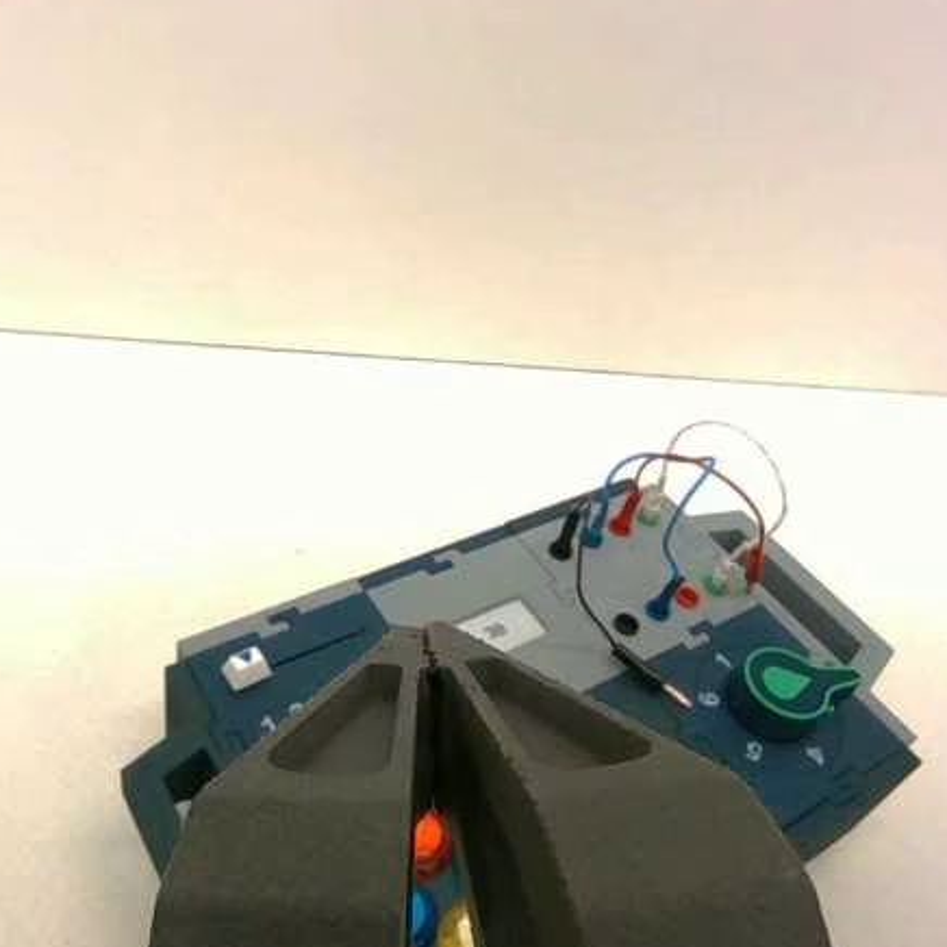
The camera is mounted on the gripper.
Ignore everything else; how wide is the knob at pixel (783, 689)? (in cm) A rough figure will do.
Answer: Approximately 5 cm.
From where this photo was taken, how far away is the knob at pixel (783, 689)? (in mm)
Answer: Approximately 445 mm.
